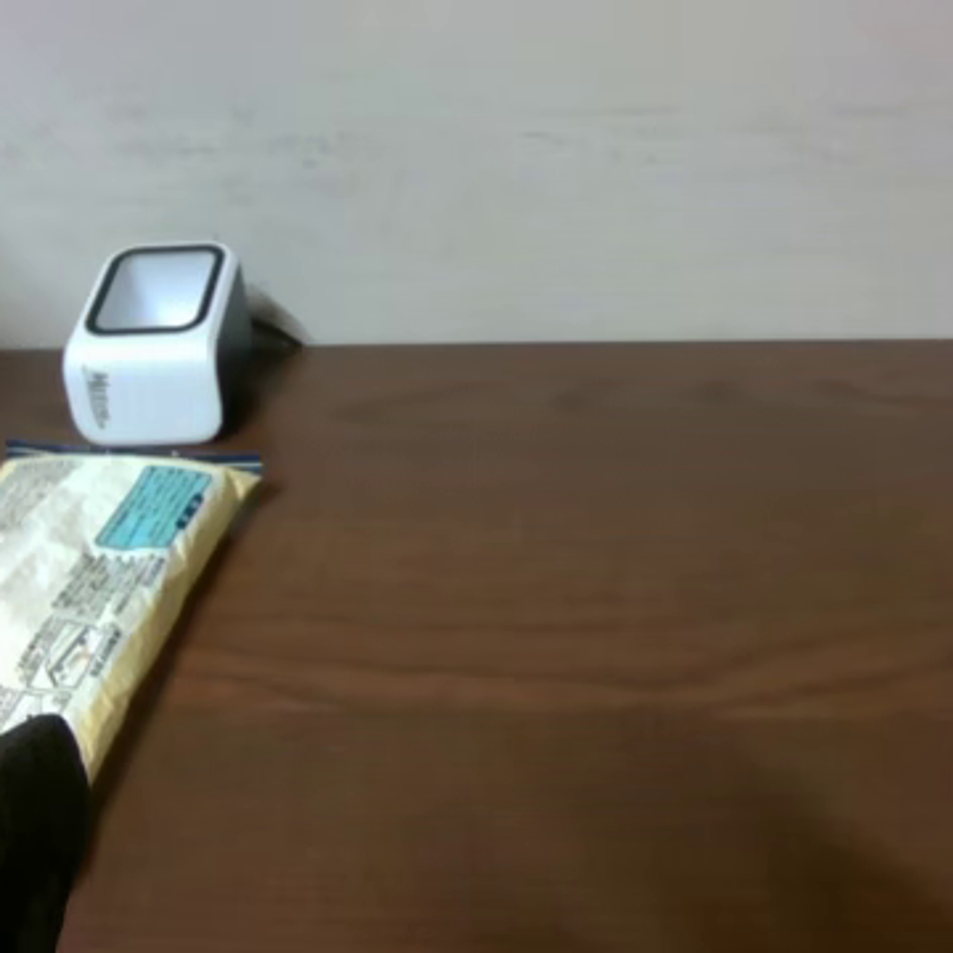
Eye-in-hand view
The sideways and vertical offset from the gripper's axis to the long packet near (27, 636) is 180mm to the left and 117mm down.
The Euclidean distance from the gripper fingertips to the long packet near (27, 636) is 288mm.
